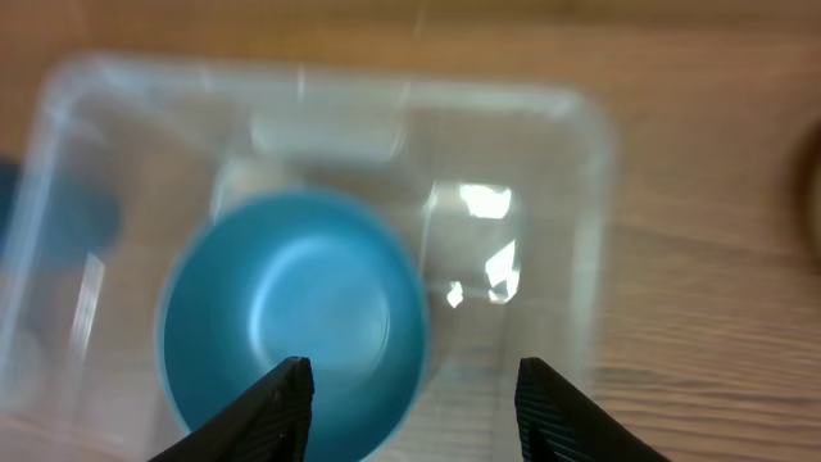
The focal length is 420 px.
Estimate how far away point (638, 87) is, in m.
0.303
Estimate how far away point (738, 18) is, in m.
0.296
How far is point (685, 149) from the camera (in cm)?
29.2
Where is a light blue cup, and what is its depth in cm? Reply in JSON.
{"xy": [295, 284], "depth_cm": 29.7}
